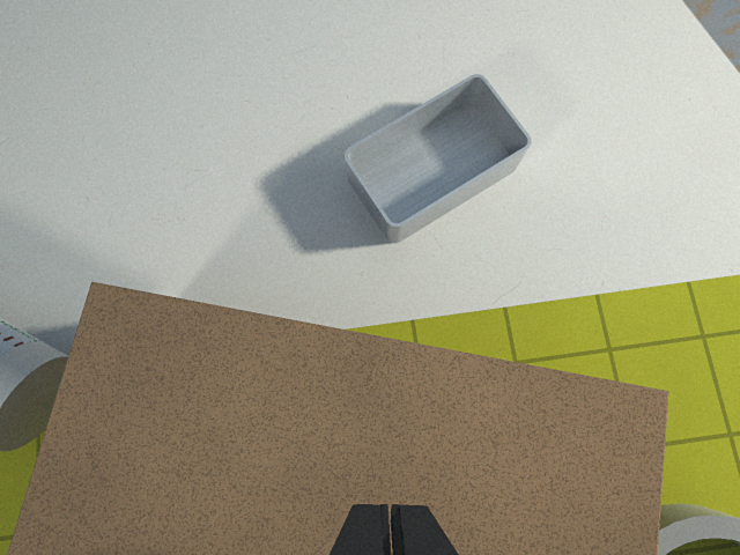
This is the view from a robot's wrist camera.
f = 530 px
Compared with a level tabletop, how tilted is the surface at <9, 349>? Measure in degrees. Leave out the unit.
50
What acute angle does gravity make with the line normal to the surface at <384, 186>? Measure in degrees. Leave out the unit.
0
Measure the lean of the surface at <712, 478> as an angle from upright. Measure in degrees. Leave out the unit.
90
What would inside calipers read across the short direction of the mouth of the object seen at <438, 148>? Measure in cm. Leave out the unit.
4
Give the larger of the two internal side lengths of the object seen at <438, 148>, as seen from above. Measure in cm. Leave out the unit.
8
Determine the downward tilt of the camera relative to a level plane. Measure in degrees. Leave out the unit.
78
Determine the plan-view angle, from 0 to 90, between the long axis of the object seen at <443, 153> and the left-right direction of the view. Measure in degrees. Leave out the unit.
32
